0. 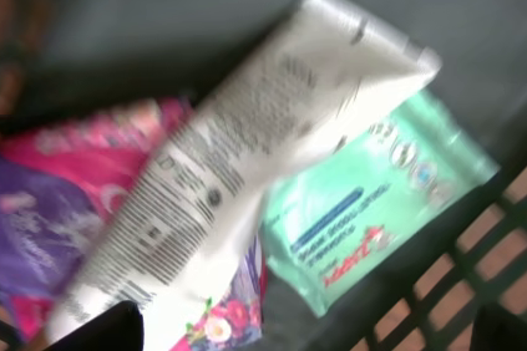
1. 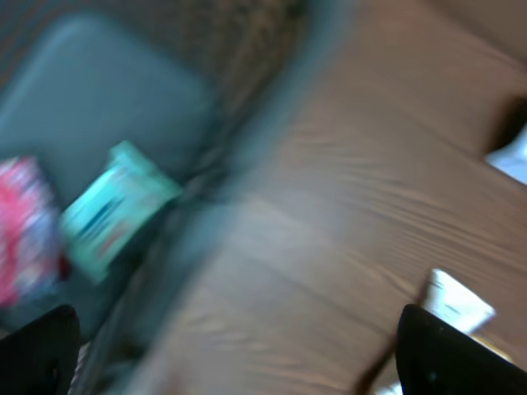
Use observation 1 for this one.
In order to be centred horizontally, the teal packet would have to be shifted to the right.
